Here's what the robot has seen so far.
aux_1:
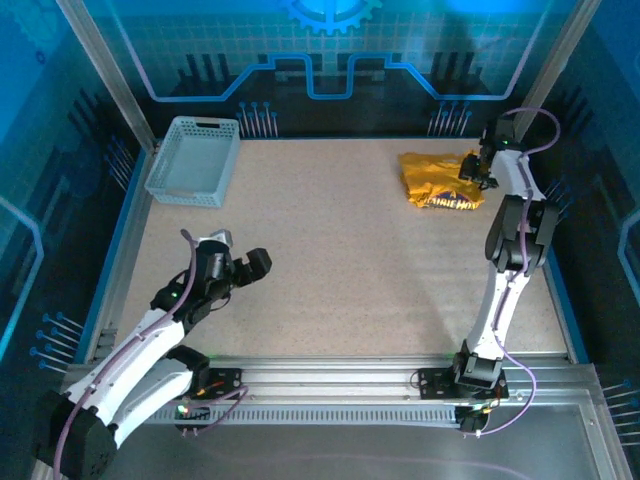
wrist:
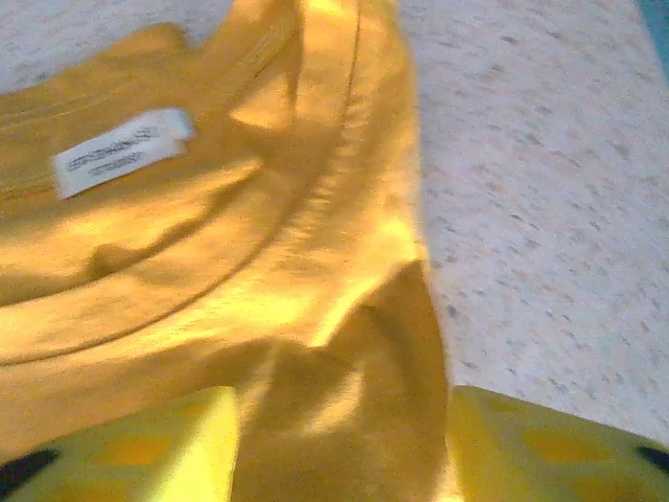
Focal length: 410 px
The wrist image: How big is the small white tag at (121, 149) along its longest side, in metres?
0.062 meters
